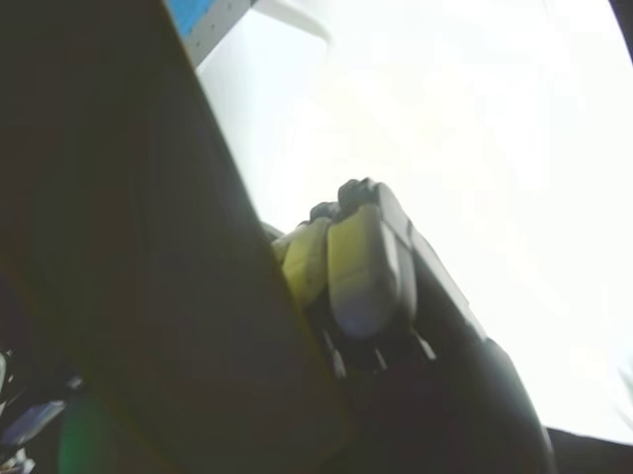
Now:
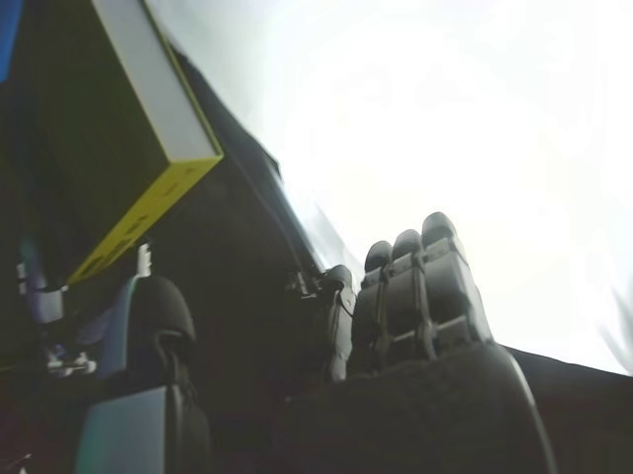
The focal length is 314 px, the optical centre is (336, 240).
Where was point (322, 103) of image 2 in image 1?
[317, 189]
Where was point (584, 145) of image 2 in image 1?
[558, 222]
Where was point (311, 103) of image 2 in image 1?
[306, 189]
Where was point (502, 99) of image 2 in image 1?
[478, 183]
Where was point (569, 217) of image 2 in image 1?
[555, 287]
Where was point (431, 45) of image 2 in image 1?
[411, 141]
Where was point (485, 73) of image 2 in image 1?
[460, 162]
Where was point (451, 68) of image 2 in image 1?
[430, 159]
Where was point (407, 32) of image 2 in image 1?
[389, 130]
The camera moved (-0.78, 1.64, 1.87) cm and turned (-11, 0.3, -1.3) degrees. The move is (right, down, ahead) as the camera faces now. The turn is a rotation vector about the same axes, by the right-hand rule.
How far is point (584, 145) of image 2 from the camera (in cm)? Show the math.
Match in image 1: (558, 222)
Lens distortion: too large to triangulate
Depth by eye ≈ 27.6 cm
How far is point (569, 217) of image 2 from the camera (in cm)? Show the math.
Match in image 1: (555, 287)
Lens distortion: too large to triangulate
Depth by eye ≈ 31.2 cm
